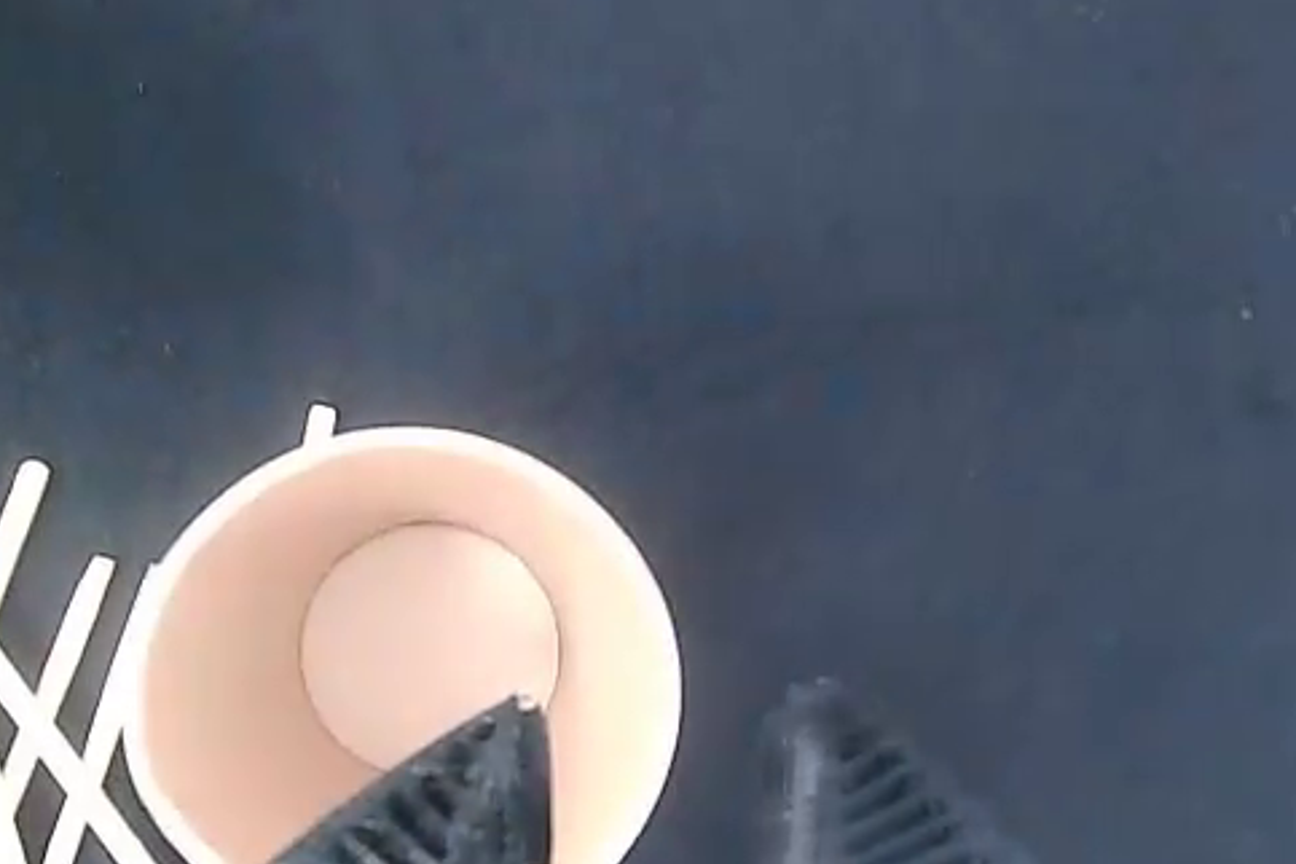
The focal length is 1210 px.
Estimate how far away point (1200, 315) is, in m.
0.294
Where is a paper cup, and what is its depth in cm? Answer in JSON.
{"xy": [385, 580], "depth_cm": 26.7}
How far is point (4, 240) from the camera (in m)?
0.262
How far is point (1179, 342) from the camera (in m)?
0.293
